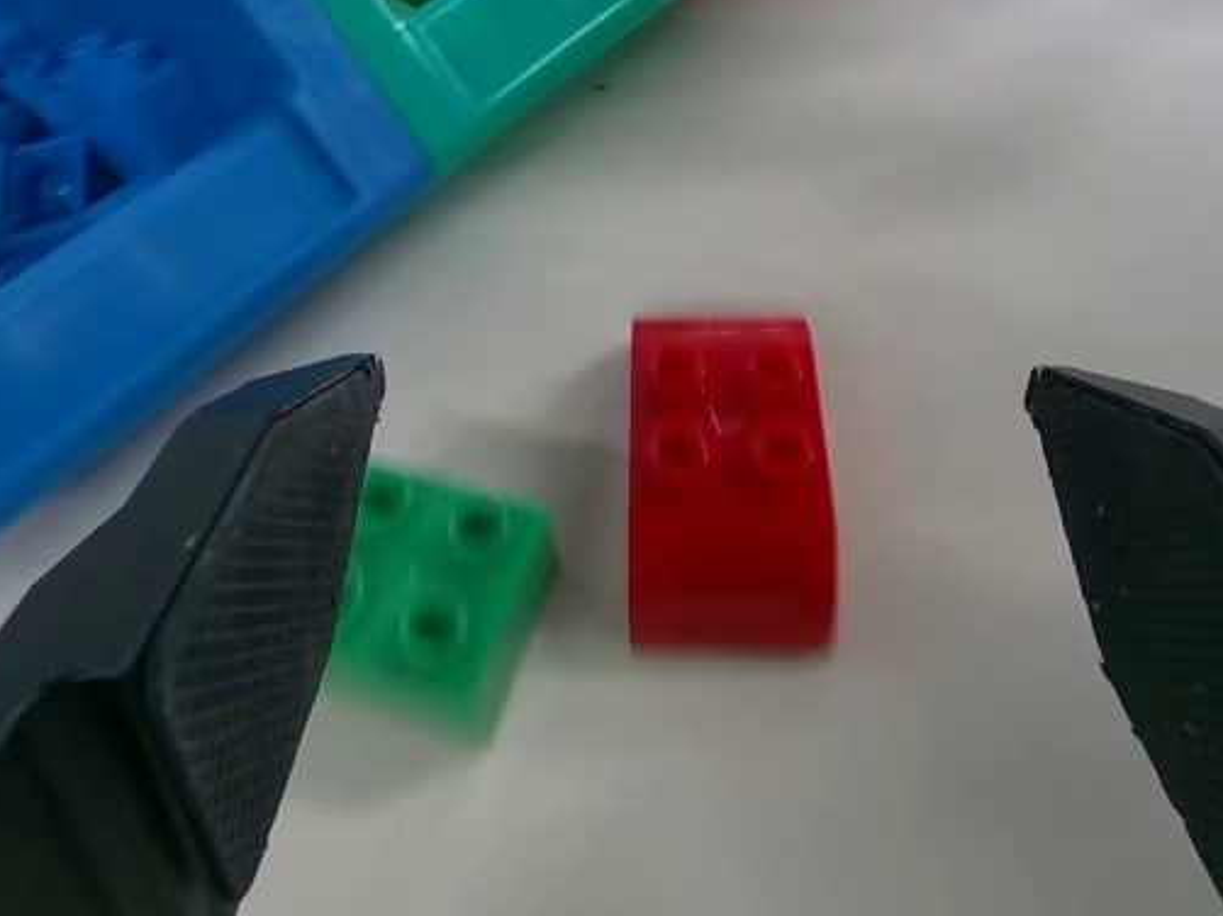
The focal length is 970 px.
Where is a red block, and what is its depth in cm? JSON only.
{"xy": [732, 537], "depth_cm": 13.8}
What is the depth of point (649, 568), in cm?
13.9
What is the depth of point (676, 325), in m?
0.165
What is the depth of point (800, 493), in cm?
14.1
